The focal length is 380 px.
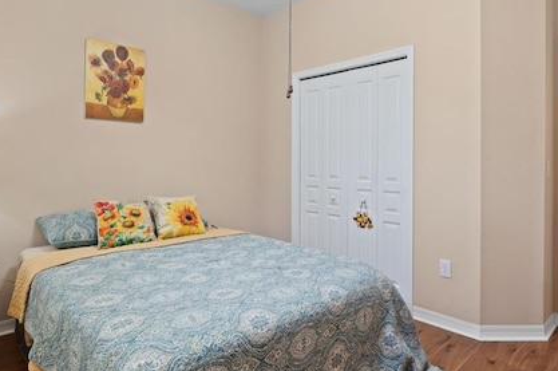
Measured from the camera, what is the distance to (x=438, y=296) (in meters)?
2.85

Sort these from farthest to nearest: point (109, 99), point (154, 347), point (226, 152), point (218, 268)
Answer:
1. point (226, 152)
2. point (109, 99)
3. point (218, 268)
4. point (154, 347)

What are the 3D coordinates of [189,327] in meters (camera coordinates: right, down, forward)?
(-0.32, 0.51, 1.42)

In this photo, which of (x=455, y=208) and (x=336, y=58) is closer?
(x=455, y=208)

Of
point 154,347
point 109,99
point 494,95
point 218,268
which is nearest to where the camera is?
point 154,347

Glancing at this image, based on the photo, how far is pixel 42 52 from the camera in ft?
9.17

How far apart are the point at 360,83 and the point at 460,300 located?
189 cm

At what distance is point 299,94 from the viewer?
3825 millimetres

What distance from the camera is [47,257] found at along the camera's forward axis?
2.38 m

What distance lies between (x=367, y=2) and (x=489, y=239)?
7.01 ft

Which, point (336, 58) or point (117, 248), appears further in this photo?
point (336, 58)

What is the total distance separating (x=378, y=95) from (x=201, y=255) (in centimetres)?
193

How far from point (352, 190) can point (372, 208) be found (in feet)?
0.82

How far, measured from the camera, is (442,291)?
2821mm

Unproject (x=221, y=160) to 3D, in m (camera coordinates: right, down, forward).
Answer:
(-0.58, -0.26, 3.91)

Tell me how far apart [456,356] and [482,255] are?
687 millimetres

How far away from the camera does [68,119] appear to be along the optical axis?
295 centimetres

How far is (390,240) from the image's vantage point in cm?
315

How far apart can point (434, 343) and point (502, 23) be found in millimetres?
2194

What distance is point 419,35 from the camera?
286cm

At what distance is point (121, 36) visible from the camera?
3157 mm

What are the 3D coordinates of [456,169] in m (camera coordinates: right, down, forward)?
(1.28, -0.12, 2.70)

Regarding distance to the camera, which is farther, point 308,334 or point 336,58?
point 336,58
